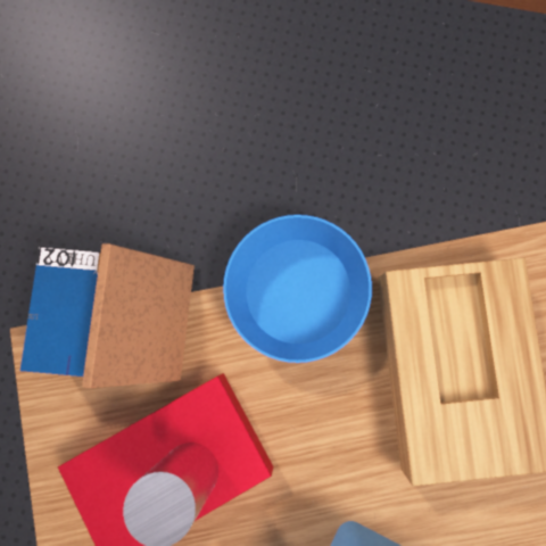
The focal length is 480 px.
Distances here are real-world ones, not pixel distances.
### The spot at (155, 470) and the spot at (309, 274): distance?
About 0.15 m.

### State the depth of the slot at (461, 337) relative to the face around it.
About 0.01 m.

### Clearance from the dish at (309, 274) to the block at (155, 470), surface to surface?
About 0.03 m.

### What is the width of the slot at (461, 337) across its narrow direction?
About 0.03 m.

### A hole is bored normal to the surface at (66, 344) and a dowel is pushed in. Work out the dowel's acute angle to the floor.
About 90 deg.

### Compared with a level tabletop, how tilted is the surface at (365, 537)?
About 90 deg.

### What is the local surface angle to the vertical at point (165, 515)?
About 90 deg.

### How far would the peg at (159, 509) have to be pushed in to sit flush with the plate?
About 0.06 m.

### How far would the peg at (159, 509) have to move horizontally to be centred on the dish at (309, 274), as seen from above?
About 0.13 m.

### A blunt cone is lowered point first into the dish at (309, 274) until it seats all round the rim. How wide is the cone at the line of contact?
About 0.09 m.

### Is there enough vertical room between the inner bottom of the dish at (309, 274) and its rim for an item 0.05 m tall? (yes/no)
No.

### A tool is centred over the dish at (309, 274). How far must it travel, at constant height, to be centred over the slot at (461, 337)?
About 0.10 m.

